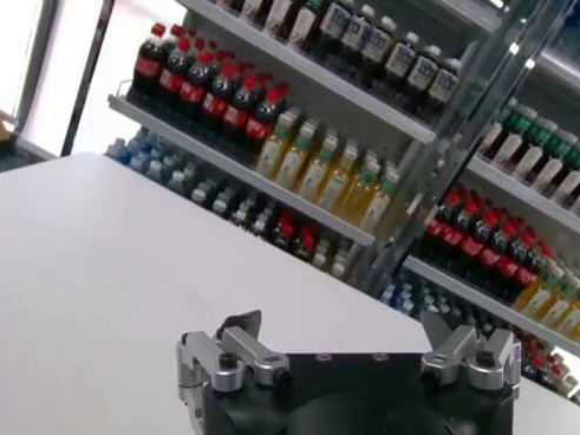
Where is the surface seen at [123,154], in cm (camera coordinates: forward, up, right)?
(128.6, 20.1, -52.7)

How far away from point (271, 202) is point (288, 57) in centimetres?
51.4

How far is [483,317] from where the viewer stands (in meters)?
1.414

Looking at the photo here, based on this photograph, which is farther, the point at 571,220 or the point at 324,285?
the point at 571,220

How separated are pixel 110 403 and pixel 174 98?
3.289 ft

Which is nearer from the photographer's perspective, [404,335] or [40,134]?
[404,335]

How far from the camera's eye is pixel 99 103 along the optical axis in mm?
1760

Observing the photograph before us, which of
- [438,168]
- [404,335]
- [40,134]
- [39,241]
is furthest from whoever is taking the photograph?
[40,134]

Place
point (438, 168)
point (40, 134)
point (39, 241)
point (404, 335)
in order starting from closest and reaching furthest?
point (39, 241)
point (404, 335)
point (438, 168)
point (40, 134)

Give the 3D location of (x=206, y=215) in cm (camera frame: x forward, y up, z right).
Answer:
(65.1, 0.3, -13.5)

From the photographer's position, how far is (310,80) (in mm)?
1398

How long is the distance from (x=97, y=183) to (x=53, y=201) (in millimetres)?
86

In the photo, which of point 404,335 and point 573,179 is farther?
point 573,179

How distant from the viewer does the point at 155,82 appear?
1163 millimetres

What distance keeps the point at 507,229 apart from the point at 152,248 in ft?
3.564

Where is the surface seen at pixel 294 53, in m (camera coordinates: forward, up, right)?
(1.063, 0.442, 0.016)

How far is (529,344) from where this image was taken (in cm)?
135.0

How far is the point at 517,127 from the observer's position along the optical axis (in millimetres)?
1106

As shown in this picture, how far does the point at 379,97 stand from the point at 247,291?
0.793m

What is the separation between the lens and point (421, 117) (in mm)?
1131

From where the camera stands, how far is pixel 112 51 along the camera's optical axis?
1.692 meters

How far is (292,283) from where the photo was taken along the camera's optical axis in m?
0.600

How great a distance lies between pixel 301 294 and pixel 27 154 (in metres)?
1.938
